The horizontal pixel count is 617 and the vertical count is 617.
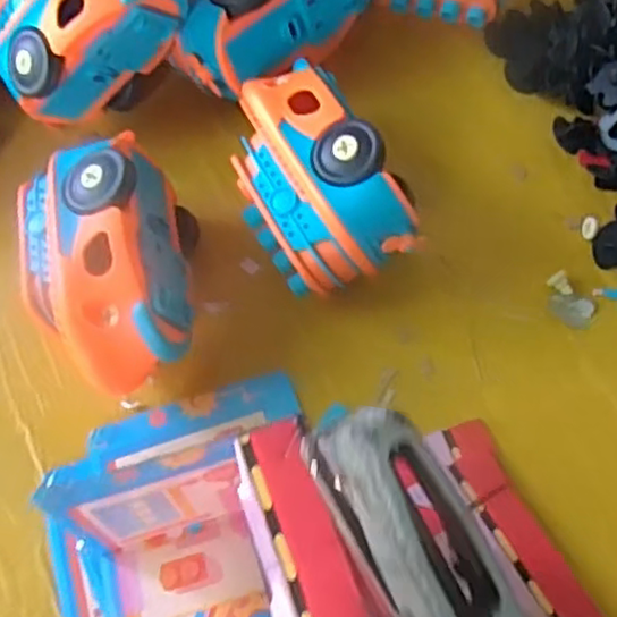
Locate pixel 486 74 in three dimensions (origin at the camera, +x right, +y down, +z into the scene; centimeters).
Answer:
(11.8, -15.5, 50.3)

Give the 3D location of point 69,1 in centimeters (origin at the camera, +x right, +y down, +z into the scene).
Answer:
(-13.0, -16.8, 42.9)

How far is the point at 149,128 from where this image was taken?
50.6cm

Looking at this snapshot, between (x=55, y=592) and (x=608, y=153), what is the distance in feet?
1.280

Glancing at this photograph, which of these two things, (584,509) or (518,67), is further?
(518,67)

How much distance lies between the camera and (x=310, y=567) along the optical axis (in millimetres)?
275

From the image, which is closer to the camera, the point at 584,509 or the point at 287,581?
the point at 287,581

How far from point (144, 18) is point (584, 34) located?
27.3 cm

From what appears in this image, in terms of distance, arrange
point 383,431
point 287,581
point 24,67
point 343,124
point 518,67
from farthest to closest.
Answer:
point 518,67 → point 24,67 → point 343,124 → point 287,581 → point 383,431

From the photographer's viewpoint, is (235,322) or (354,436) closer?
(354,436)

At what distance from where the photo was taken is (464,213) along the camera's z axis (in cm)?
45.9

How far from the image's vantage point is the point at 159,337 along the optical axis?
0.375m

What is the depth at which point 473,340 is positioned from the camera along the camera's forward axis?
42.0 cm

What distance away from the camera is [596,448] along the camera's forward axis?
38.6 centimetres

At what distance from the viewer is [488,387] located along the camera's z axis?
1.338 ft

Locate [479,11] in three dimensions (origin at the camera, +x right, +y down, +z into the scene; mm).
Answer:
(113, -196, 501)

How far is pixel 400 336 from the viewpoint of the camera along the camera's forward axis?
42.3cm

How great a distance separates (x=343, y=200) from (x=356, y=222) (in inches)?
0.53

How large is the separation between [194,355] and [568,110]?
0.279 m

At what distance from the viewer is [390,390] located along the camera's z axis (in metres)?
0.407

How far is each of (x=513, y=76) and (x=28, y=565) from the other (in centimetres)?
40.5

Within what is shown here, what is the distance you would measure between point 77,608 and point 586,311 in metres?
0.303

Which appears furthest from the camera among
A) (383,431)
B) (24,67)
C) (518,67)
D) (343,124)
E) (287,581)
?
(518,67)
